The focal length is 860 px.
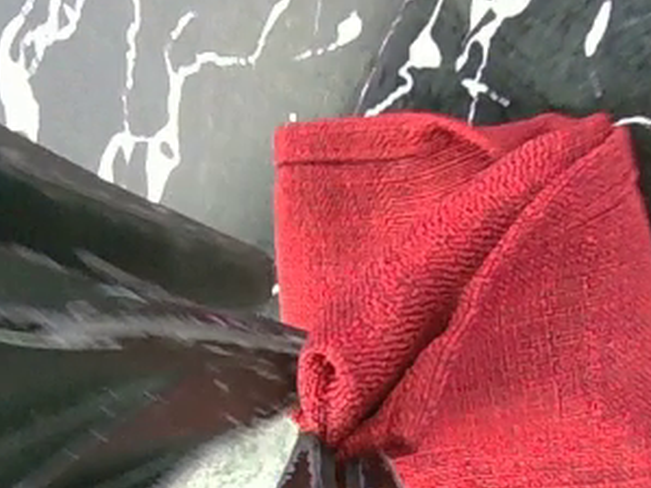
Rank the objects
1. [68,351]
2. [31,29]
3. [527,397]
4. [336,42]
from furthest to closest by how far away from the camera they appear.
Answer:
[31,29] > [336,42] > [527,397] > [68,351]

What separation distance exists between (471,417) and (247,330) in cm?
4.3

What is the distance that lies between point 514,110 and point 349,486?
10.5 centimetres

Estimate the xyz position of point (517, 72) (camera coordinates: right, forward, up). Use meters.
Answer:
(0.042, 0.188, 0.037)

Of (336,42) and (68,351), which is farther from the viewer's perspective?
(336,42)

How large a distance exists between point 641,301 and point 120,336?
92mm

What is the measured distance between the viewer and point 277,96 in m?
0.223

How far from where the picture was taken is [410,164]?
17.4cm

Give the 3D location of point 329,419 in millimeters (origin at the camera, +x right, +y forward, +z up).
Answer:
(1, 126, -26)

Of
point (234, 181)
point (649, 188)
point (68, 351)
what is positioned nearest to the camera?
point (68, 351)

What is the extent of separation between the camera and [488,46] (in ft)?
0.627

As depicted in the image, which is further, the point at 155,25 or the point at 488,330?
the point at 155,25

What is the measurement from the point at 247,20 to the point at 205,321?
110mm

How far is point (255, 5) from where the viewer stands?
0.734 feet

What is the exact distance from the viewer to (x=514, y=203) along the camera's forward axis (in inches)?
5.42

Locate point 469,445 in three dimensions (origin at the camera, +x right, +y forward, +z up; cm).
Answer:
(2.6, 15.3, -3.7)

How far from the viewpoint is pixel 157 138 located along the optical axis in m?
0.246

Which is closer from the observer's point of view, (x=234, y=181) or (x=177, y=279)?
(x=177, y=279)

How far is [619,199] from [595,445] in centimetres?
4.5

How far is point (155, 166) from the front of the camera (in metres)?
0.247

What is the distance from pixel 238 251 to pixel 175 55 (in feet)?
0.286

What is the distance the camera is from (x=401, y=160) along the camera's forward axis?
0.175 meters

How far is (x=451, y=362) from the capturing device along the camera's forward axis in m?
0.131
